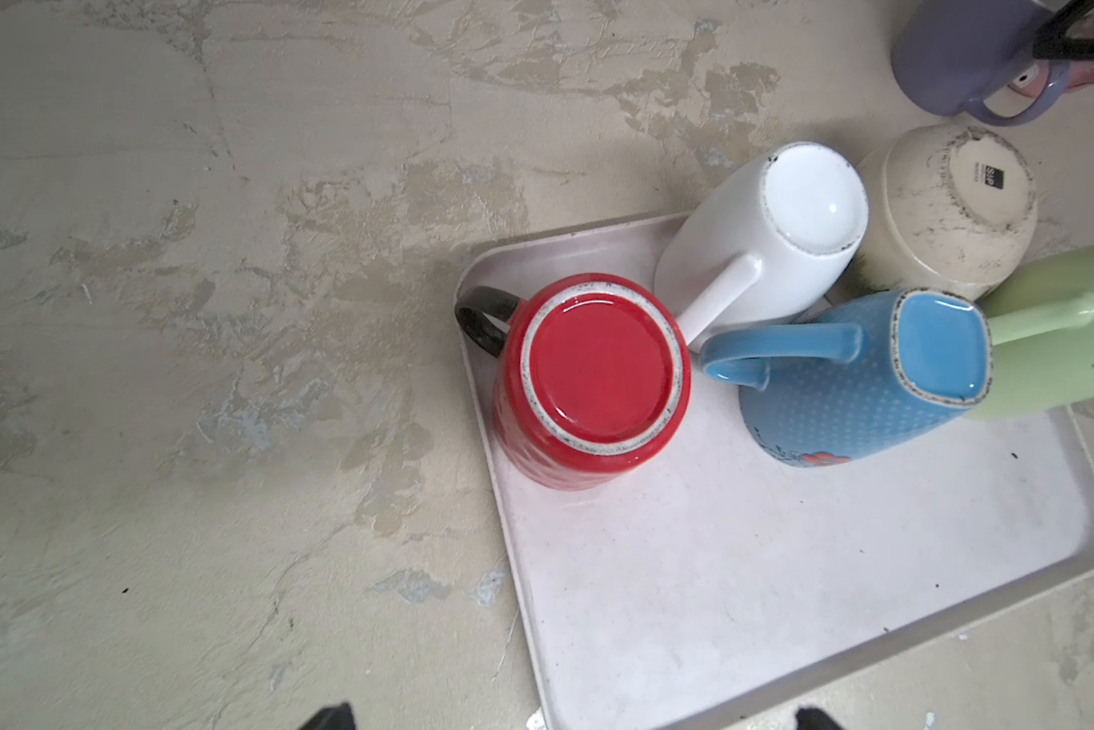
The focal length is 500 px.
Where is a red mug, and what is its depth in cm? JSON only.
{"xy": [594, 363], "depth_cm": 19.7}
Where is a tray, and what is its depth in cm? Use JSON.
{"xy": [728, 577], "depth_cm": 28.2}
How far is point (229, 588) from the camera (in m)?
0.248
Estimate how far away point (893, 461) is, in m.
0.308
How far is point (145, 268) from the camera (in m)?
0.262
